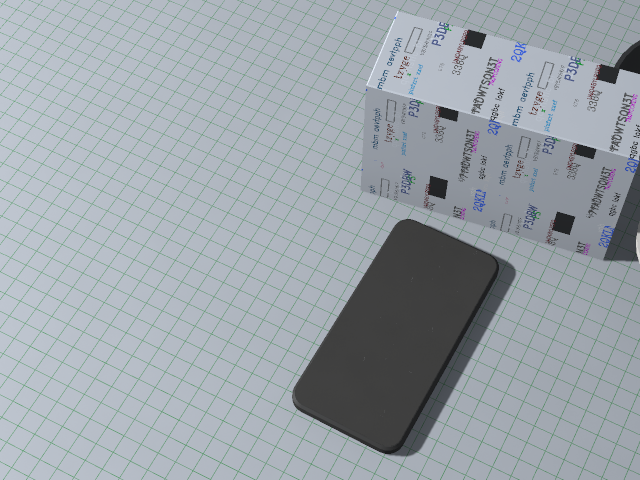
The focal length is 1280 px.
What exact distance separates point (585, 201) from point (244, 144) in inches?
9.01

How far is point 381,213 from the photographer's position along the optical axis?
0.817m

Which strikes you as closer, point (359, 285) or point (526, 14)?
point (359, 285)

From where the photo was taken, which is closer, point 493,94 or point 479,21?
point 493,94

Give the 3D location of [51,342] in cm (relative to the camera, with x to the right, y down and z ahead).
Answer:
(-16.1, 6.1, 76.7)

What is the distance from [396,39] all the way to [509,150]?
3.67 inches

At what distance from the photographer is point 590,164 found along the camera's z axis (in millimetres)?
725

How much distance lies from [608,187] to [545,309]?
8.9 cm

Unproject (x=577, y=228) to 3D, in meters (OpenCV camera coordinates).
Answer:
(0.157, -0.007, 0.780)

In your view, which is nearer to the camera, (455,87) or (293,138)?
(455,87)

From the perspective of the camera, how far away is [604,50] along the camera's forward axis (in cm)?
88.9

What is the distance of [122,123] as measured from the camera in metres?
0.855

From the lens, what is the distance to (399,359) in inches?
29.64

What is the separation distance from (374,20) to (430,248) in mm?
196

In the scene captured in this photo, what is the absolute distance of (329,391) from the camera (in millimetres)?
742

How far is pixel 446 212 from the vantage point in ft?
2.668

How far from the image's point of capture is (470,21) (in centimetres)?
90.3
